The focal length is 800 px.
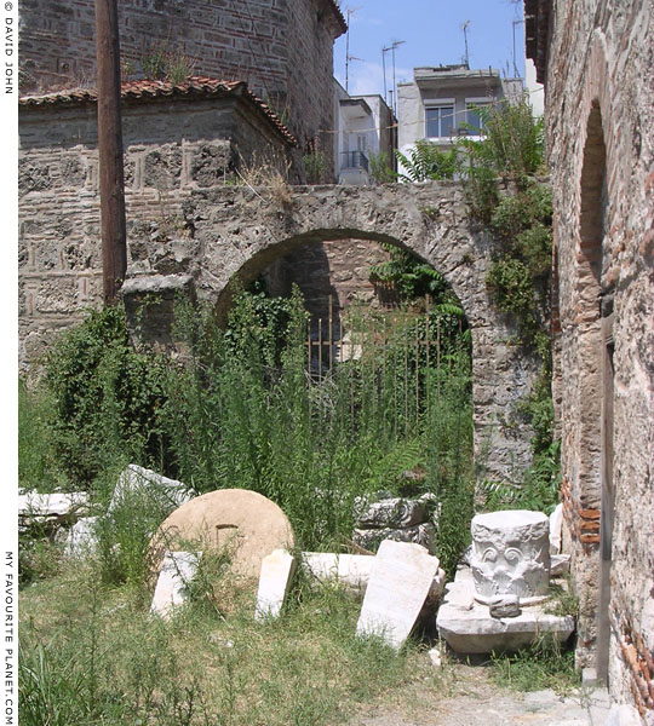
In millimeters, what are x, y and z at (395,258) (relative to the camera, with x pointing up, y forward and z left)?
(1827, 13867, -1193)

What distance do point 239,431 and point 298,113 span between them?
10.4 meters

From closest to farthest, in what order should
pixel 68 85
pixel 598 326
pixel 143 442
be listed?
pixel 598 326
pixel 143 442
pixel 68 85

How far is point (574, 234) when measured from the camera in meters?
4.86

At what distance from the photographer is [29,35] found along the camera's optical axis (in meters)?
13.2

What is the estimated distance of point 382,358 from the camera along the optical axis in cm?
862

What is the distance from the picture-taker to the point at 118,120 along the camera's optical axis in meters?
9.49

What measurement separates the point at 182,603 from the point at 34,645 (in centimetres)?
123

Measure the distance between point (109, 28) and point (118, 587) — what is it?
6723 millimetres

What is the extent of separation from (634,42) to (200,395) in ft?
16.3

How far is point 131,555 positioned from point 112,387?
191 centimetres

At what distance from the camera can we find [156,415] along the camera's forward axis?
8.31 meters

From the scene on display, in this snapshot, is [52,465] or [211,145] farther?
[211,145]

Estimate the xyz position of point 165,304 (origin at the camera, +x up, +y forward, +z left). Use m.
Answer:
(0.65, 8.73, 1.78)

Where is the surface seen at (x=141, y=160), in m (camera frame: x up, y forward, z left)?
(2.82, 11.04, 2.58)

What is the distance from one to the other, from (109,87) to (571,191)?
645 cm

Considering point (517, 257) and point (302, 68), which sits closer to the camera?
point (517, 257)

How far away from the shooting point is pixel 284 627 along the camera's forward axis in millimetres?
5012

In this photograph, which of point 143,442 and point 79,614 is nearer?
point 79,614

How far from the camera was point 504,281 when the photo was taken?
26.2ft

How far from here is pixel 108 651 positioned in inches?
173

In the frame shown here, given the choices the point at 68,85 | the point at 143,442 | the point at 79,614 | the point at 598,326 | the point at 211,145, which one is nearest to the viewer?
the point at 598,326

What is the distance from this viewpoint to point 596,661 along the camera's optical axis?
4.28 m
